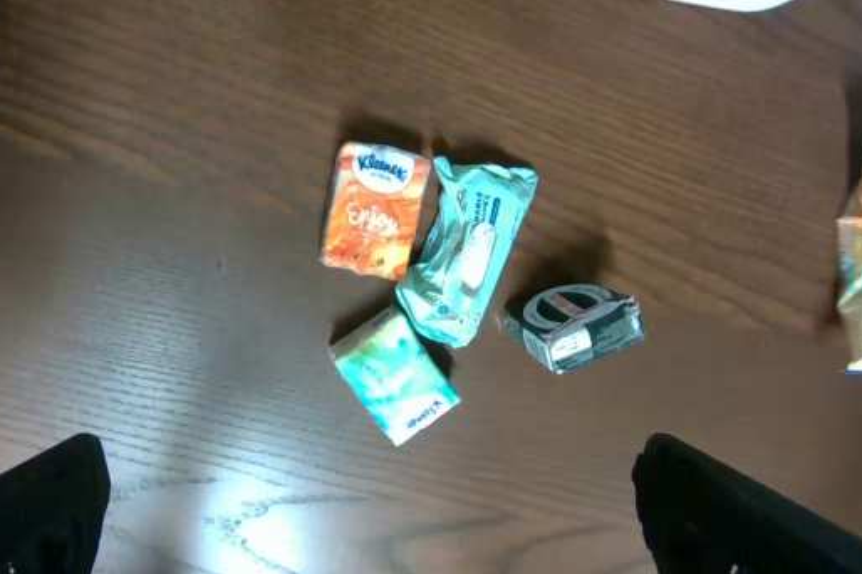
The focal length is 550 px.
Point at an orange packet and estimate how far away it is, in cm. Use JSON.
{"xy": [383, 173], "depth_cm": 31.3}
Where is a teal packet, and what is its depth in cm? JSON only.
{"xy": [446, 287], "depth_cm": 32.8}
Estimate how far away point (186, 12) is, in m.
0.31
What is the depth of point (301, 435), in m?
0.36
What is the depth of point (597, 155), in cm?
36.8
